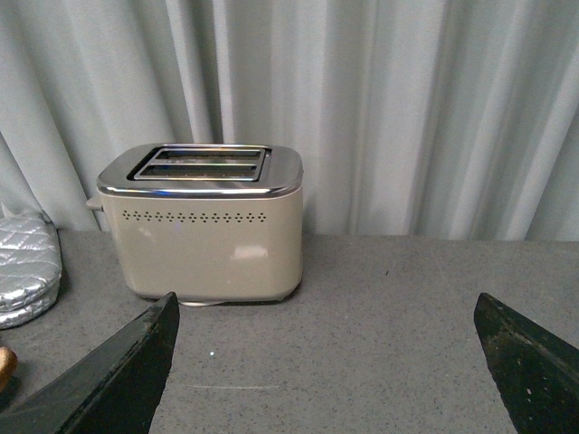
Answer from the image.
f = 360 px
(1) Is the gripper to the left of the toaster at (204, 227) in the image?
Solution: No
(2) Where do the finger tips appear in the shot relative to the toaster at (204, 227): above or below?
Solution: Below
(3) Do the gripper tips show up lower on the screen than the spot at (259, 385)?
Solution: No
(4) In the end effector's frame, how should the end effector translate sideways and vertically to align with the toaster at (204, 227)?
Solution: Left 0.110 meters, down 0.149 meters
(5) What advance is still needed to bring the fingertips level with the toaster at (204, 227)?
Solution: 0.287 meters
